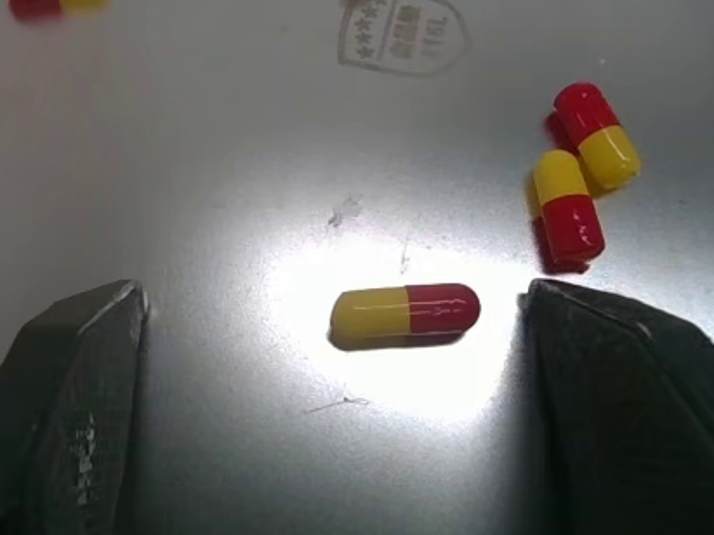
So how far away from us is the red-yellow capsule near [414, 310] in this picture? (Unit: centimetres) 10.0
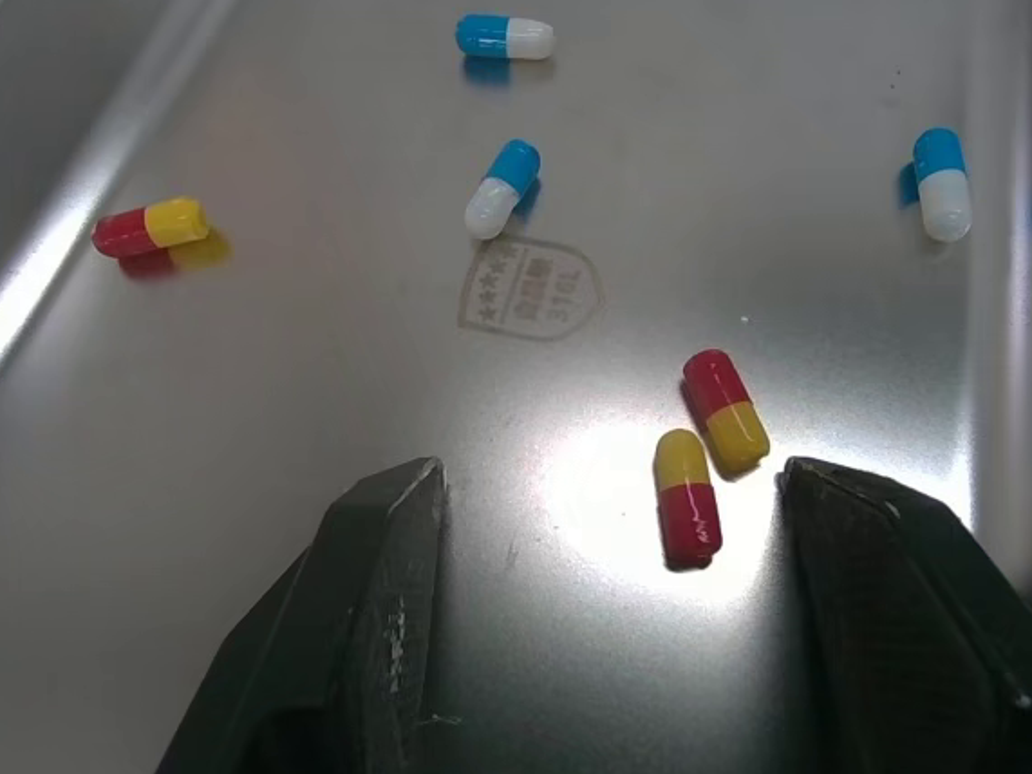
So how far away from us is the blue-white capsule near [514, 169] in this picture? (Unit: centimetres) 12.1
